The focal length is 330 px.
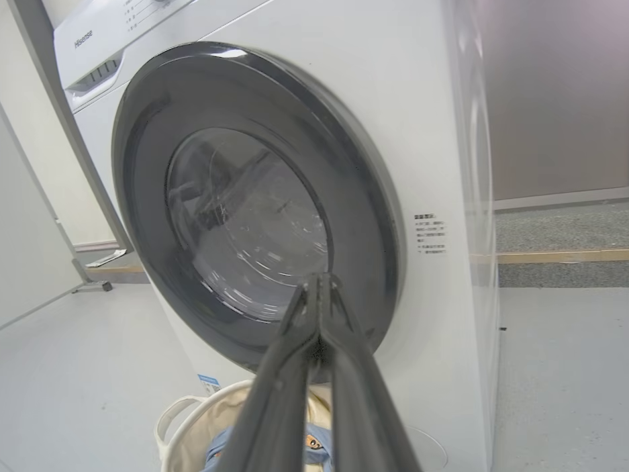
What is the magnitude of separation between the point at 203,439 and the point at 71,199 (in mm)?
2263

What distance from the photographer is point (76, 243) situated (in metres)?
2.339

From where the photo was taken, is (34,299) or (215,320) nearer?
(215,320)

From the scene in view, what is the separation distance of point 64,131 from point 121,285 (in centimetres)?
100.4

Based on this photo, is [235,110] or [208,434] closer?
[235,110]

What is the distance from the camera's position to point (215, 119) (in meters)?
0.426

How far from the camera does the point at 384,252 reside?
1.157 ft

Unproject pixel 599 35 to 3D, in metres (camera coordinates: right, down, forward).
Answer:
(0.837, -0.589, 0.909)

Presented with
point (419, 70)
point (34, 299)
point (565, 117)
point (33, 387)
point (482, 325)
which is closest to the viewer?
point (419, 70)

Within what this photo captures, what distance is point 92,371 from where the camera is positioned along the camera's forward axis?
3.957 feet

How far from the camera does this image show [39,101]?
1943 mm

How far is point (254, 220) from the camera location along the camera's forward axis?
0.522 meters

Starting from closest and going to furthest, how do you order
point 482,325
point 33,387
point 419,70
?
point 419,70 → point 482,325 → point 33,387

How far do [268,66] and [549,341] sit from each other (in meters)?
0.869

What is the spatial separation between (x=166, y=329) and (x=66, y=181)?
1.439 meters

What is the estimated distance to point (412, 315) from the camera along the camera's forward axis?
416 millimetres

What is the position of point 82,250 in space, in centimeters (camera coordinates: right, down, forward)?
(-163.0, 10.5, 230.7)

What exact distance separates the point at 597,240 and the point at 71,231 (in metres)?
2.870

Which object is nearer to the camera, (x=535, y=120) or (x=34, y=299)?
(x=535, y=120)

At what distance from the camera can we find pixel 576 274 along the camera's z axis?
90.8 centimetres

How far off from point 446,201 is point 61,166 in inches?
98.70

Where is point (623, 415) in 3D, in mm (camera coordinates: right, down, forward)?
(574, 333, 572)

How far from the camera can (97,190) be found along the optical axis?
2082 millimetres
